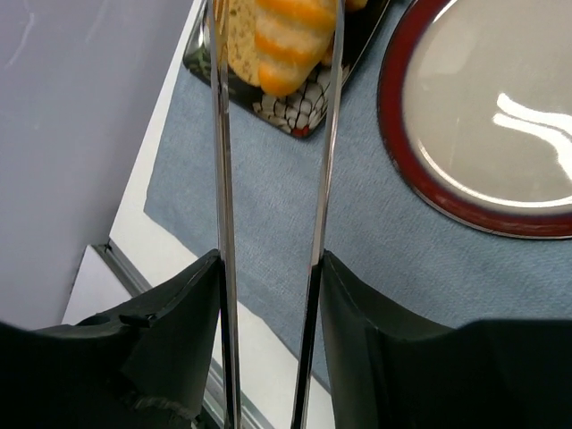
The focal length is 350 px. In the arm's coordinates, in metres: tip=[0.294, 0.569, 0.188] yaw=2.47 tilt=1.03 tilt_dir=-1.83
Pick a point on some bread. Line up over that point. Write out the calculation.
Bread: at (295, 29)
Where the gripper would land: (387, 244)
Error right in the image ≈ -0.042 m
Error up in the image ≈ 0.152 m
Image right, in the arm's axes = (cos(yaw), sin(yaw)) = (cos(2.47), sin(2.47)) = (-0.783, 0.622)
Image up, in the arm's axes = (-sin(yaw), cos(yaw)) = (-0.622, -0.783)
Move = error right * image right + error up * image up = -0.042 * (-0.783, 0.622) + 0.152 * (-0.622, -0.783) = (-0.062, -0.145) m
Target = tip + move = (0.294, 0.569) + (-0.062, -0.145) = (0.232, 0.424) m
Distance to move = sqrt((-0.062)^2 + (-0.145)^2) = 0.158 m
Already lined up (within 0.02 m)? 0.158 >= 0.02, so no
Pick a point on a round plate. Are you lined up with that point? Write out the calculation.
Round plate: at (475, 88)
Where the gripper would land: (387, 244)
Error right in the image ≈ 0.065 m
Error up in the image ≈ 0.109 m
Image right, in the arm's axes = (cos(yaw), sin(yaw)) = (cos(2.47), sin(2.47)) = (-0.783, 0.622)
Image up, in the arm's axes = (-sin(yaw), cos(yaw)) = (-0.622, -0.783)
Move = error right * image right + error up * image up = 0.065 * (-0.783, 0.622) + 0.109 * (-0.622, -0.783) = (-0.119, -0.045) m
Target = tip + move = (0.294, 0.569) + (-0.119, -0.045) = (0.175, 0.524) m
Distance to move = sqrt((-0.119)^2 + (-0.045)^2) = 0.127 m
Lined up (within 0.02 m)? 0.127 >= 0.02, so no
